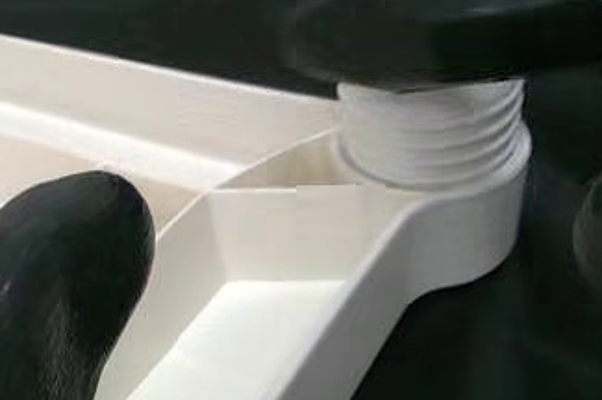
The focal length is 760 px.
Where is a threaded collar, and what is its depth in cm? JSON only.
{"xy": [436, 128], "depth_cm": 18.2}
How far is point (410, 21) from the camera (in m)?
0.14
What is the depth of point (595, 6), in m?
0.14
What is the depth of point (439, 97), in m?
0.17
